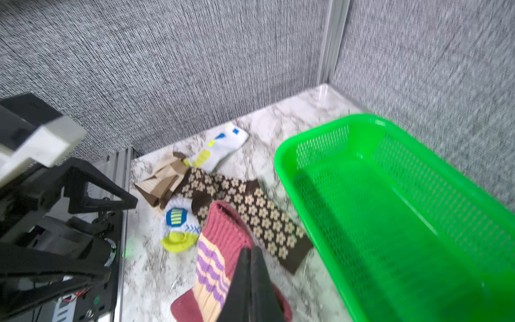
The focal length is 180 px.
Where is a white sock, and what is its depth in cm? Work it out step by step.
Position in the image: (231, 139)
Endpoints: (195, 167), (241, 129)
Span in pixels = sqrt((241 - 195)^2 + (167 - 129)^2) = 60 px
True span ≈ 17.2 cm
Distance = focal length * true span / span in pixels = 180 * 17.2 / 60 = 51.6 cm
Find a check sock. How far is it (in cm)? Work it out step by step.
Position in the image: (181, 228)
Endpoints: (180, 251), (182, 197)
Span in pixels = sqrt((182 - 180)^2 + (251 - 197)^2) = 54 px
True span ≈ 12.1 cm
Distance = focal length * true span / span in pixels = 180 * 12.1 / 54 = 40.3 cm
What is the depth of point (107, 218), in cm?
44.3
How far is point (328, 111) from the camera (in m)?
0.584
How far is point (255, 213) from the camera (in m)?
0.407
